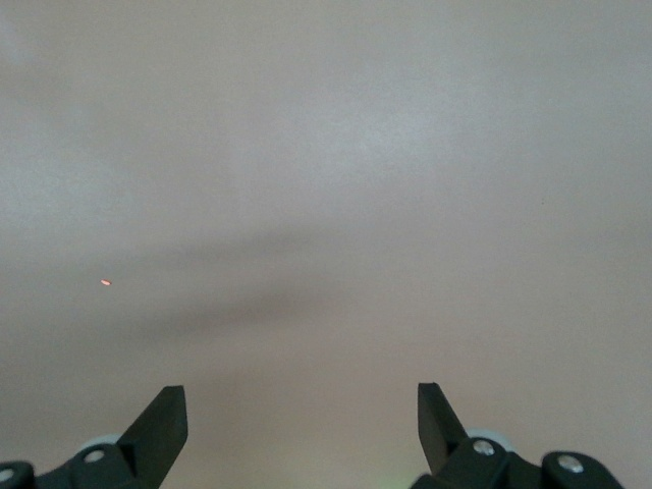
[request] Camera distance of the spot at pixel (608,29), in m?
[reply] 0.57 m.
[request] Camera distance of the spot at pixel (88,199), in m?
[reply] 0.60 m.
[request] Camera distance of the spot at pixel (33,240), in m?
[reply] 0.61 m.
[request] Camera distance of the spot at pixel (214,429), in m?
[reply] 0.67 m.
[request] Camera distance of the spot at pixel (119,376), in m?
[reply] 0.65 m.
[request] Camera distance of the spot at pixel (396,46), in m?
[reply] 0.57 m.
